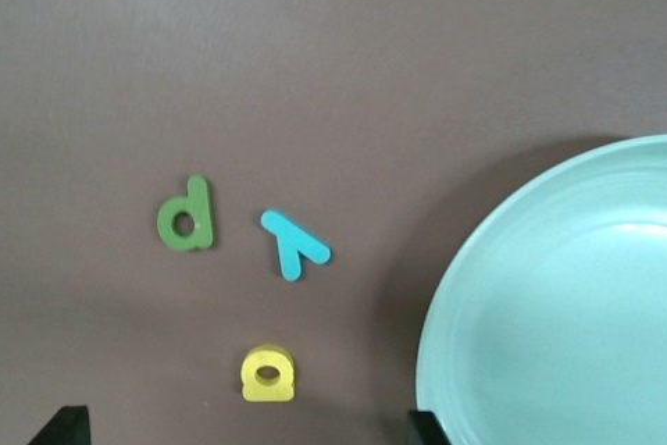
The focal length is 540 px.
1. If you want to line up with the blue plate at column 573, row 356, is it a left or a right move? Reply in plain English.
To reach the blue plate at column 573, row 356, the hand has to go right.
2. How far in front of the tool tip does the blue plate at column 573, row 356 sit along the approach axis, ignoring sideways offset in cm? Reply in plain English.
The fingertips would come level with the blue plate at column 573, row 356 after a forward move of 7.8 cm.
